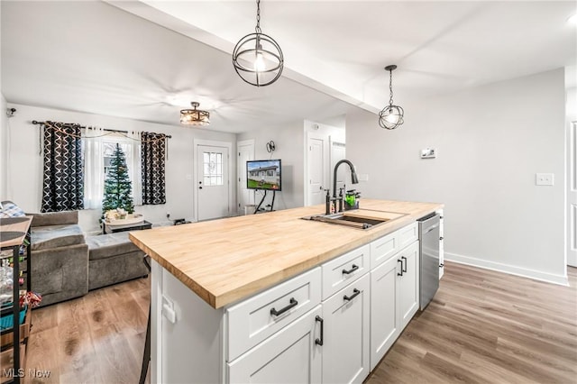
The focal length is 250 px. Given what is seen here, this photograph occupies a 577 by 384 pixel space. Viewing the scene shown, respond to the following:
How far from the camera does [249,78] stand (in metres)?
3.04

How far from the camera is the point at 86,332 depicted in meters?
1.95

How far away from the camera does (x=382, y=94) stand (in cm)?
367

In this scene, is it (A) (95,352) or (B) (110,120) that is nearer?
(A) (95,352)

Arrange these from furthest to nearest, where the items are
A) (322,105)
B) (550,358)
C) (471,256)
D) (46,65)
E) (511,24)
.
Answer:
(322,105) > (471,256) > (46,65) > (511,24) > (550,358)

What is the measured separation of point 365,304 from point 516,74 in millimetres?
3352

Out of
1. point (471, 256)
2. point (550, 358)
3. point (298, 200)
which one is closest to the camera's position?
point (550, 358)

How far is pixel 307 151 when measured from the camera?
5422 millimetres

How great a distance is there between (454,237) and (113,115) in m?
6.27

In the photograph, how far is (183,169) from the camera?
19.9 ft

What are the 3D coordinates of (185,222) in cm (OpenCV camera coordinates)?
(-233, 68, 570)

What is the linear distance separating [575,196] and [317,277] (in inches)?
168

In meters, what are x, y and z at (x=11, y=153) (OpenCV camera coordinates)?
(-4.47, -0.62, 4.06)

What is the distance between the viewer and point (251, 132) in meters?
6.57

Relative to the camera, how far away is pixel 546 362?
1638 mm

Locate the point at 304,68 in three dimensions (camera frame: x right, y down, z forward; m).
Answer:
(0.15, -1.21, 2.47)

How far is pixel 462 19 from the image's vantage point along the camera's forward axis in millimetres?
1943

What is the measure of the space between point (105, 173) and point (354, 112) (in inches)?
192

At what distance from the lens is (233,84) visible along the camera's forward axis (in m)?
3.24

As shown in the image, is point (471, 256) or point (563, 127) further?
point (471, 256)

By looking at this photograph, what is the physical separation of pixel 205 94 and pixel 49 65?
5.37ft

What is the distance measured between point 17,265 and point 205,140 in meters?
5.46
